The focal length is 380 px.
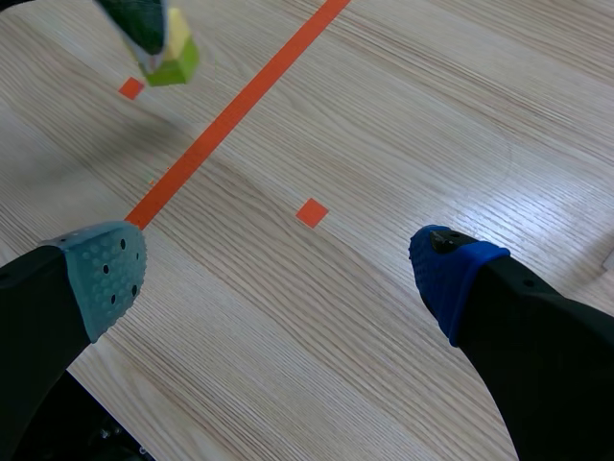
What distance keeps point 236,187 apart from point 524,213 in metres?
0.234

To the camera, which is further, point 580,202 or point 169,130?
point 169,130

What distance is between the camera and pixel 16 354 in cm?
7.4

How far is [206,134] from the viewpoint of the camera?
337 mm

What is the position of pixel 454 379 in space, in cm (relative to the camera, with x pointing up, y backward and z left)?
(-10.6, -26.0, -9.9)

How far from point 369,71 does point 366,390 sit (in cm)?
27.2

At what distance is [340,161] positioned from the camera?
0.319 m

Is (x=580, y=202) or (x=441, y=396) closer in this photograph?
(x=441, y=396)

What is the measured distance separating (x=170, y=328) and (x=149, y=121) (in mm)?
191

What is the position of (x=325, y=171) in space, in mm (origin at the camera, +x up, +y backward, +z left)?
(48, -317, -11)

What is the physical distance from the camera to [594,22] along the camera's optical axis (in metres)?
0.344

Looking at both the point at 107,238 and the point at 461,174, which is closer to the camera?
the point at 107,238

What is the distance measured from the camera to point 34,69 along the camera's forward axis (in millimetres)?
377

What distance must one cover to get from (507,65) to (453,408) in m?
0.294

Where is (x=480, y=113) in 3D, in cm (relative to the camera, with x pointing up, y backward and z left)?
(10.0, -32.4, -14.5)

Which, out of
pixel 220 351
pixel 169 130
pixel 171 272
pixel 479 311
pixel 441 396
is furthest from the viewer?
pixel 169 130

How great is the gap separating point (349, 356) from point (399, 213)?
0.117 metres

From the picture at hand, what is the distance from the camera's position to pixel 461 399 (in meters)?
0.256

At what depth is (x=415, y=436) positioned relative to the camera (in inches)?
9.88

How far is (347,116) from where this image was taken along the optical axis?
1.090 ft

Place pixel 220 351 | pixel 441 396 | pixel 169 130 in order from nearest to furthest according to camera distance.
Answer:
pixel 441 396, pixel 220 351, pixel 169 130

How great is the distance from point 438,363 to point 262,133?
0.235 meters

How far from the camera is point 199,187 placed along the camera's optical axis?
32.2 cm
